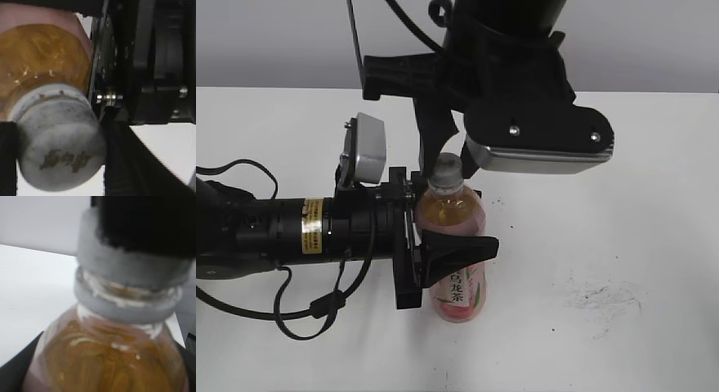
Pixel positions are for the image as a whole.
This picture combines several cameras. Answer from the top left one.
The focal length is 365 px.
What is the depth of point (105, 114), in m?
0.173
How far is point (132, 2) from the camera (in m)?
0.148
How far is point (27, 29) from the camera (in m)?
0.141
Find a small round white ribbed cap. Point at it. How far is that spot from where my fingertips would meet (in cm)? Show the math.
Where the fingertips would meet: pixel (62, 152), depth ≈ 12.1 cm
Small round white ribbed cap: pixel (58, 144), depth ≈ 10.7 cm
Ahead = object depth − fingertip depth = 10.7 − 12.1 = -1.4 cm
Right of the fingertips ≈ -0.1 cm
Down from the fingertips ≈ -0.5 cm
Distance = √(ahead² + right² + down²) = √((-1.4)² + (-0.1)² + (-0.5)²) = 1.5 cm
